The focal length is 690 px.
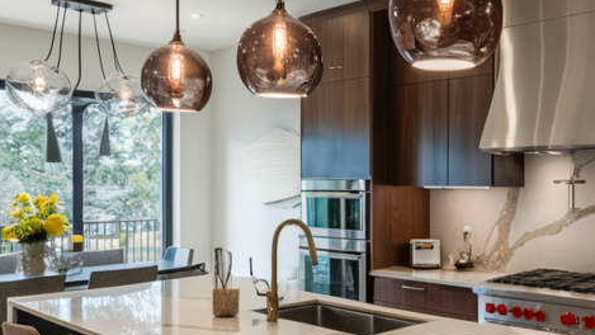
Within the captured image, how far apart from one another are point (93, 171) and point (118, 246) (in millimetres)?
709

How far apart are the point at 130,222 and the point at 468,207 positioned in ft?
11.5

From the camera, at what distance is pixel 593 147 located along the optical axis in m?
3.20

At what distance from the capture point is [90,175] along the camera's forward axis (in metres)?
6.56

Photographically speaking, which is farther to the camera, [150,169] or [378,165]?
[150,169]

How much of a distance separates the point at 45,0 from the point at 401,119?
2.62 m

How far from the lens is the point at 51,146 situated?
5685 millimetres

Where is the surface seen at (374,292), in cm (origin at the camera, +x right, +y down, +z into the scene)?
(49, 79, 428)

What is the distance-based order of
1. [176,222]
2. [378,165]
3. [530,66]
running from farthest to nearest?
[176,222] > [378,165] > [530,66]

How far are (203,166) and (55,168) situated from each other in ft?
4.22

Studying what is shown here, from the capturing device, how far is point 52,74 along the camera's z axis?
4.52 metres

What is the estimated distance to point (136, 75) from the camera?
6674mm

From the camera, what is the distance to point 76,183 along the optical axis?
21.3 feet

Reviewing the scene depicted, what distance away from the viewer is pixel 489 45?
1.71 meters

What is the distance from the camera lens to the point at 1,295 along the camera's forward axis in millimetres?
3941

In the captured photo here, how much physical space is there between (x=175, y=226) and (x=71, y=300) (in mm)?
3862

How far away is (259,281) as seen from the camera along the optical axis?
305 cm

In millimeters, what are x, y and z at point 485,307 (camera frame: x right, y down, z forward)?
(975, 729, 3429)

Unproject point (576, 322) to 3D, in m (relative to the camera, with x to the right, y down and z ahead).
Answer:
(1.31, 0.73, 3.01)

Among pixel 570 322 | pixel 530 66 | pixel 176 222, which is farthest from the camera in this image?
pixel 176 222

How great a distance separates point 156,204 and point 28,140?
121cm

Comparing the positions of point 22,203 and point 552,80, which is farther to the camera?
point 22,203

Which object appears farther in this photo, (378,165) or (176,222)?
(176,222)
